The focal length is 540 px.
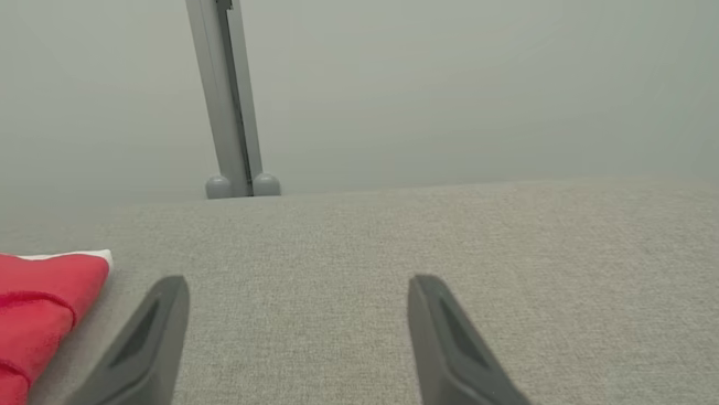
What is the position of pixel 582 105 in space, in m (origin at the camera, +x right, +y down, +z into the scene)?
(0.290, -0.126, 0.771)

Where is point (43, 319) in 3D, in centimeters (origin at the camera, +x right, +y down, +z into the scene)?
(-16.5, 6.1, 26.3)

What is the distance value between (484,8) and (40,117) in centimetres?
61.9

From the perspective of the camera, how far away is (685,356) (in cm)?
29.1

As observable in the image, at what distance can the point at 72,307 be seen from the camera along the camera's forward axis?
0.283 metres

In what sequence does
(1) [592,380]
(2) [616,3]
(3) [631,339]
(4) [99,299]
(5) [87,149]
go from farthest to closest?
(5) [87,149] > (2) [616,3] > (4) [99,299] > (3) [631,339] > (1) [592,380]

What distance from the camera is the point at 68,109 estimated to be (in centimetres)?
74.1

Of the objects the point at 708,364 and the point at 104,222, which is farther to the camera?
the point at 104,222

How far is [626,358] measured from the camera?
290mm

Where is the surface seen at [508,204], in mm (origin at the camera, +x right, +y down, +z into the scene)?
(115, 3, 446)

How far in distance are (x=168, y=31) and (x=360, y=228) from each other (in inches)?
17.79

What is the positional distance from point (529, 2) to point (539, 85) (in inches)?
4.19

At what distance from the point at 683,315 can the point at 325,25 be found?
0.529 metres

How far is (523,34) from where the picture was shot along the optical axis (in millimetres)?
723

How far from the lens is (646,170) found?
81.8cm

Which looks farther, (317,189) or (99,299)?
(317,189)

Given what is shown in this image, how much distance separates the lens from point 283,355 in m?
0.284

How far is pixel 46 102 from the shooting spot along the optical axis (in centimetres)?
73.2

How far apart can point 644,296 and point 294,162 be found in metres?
0.544

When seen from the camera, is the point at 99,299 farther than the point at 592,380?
Yes

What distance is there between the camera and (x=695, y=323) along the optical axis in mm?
314

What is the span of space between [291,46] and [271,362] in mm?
524

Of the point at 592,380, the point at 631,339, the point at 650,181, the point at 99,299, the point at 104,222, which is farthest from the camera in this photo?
the point at 650,181
